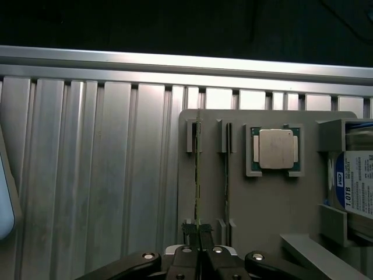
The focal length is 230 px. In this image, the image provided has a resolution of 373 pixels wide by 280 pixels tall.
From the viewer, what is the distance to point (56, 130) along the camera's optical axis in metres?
0.265

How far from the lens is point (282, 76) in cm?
27.8

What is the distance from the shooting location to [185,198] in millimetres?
259

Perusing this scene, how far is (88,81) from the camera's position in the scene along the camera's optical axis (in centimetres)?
26.9

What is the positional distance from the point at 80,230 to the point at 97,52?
8.15 inches

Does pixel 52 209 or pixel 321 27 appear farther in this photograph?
pixel 321 27

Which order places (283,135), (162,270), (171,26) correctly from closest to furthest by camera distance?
(162,270), (283,135), (171,26)

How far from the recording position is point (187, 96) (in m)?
0.270

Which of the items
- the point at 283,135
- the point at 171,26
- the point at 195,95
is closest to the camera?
the point at 283,135

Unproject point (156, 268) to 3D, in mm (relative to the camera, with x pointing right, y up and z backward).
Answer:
(-13, -55, -100)

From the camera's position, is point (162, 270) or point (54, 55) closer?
point (162, 270)

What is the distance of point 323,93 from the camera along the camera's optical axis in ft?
0.899

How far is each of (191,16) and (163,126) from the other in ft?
3.456

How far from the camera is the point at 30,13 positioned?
43.23 inches

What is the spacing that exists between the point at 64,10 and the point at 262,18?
3.212 feet

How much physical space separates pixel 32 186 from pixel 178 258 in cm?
23.6

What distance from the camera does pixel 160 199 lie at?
0.860 ft

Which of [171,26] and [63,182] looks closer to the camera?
[63,182]

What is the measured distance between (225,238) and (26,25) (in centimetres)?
134.7

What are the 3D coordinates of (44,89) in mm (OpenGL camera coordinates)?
(-166, 62, -266)

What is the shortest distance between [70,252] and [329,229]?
0.287m

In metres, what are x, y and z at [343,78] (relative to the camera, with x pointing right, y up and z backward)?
(0.192, 0.078, -0.276)

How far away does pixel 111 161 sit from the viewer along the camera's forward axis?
264mm
